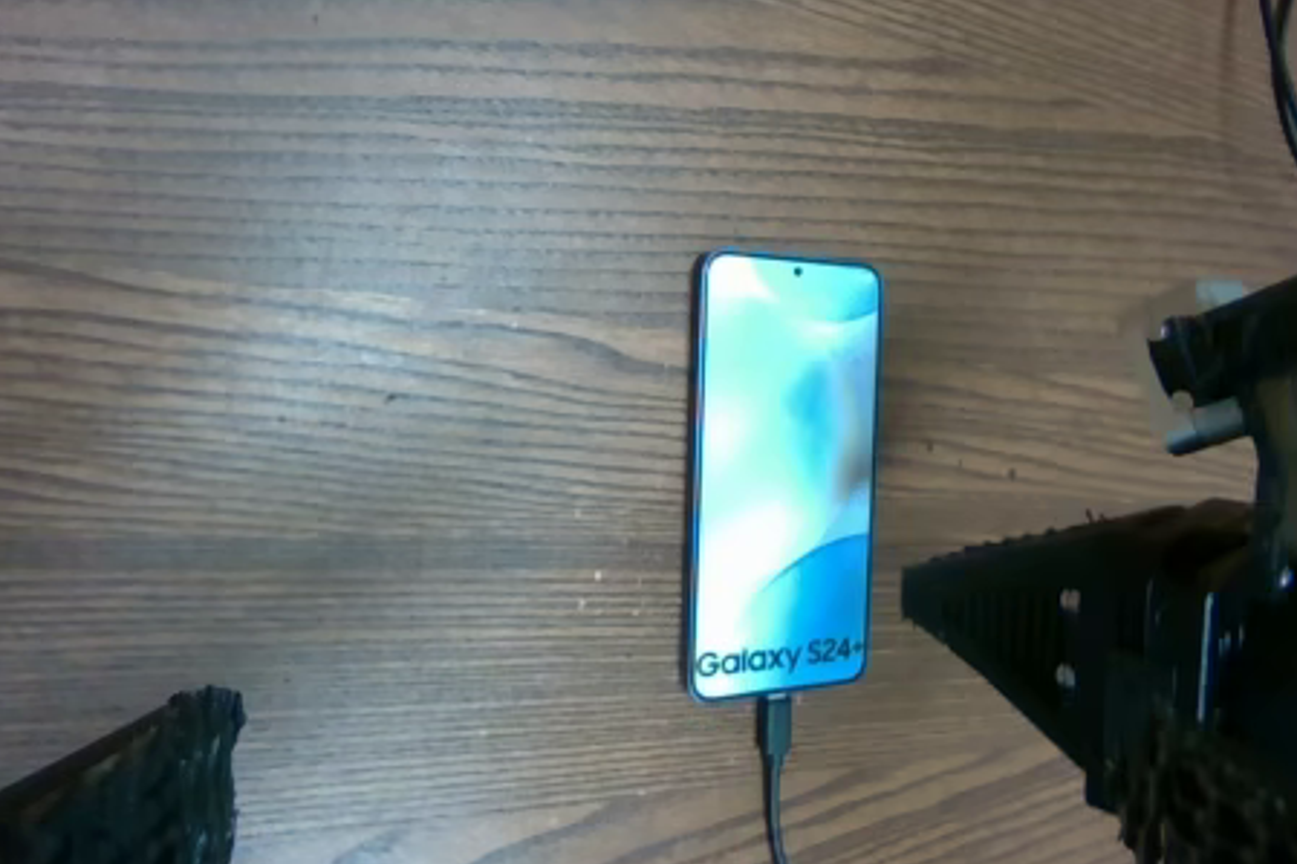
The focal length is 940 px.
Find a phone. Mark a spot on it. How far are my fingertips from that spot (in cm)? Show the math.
Where the fingertips would meet: pixel (680, 753), depth ≈ 9.5 cm
Phone: pixel (787, 313), depth ≈ 33.6 cm
Ahead = object depth − fingertip depth = 33.6 − 9.5 = 24.1 cm
Right of the fingertips ≈ 3.6 cm
Down from the fingertips ≈ -7.2 cm
Distance = √(ahead² + right² + down²) = √(24.1² + 3.6² + (-7.2)²) = 25.4 cm
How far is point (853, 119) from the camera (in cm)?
35.4
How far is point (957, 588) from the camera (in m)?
0.28
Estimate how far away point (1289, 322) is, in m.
0.22
